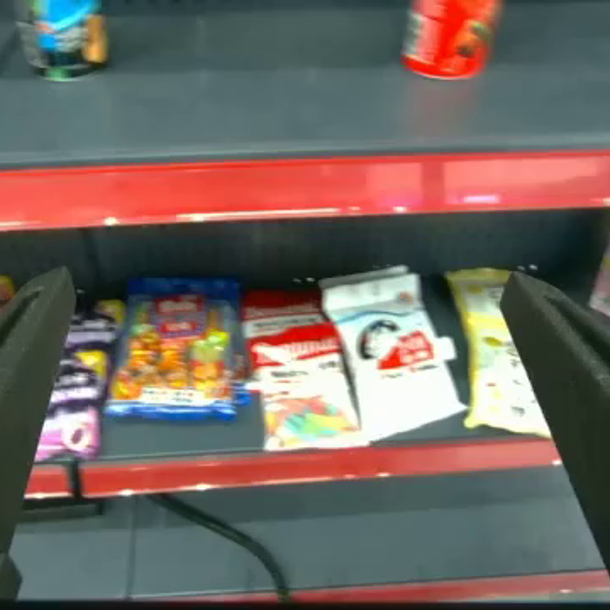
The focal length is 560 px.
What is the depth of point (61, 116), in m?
0.425
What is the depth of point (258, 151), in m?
0.382
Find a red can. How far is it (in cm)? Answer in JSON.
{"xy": [432, 56], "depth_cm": 46.1}
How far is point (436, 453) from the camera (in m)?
0.697
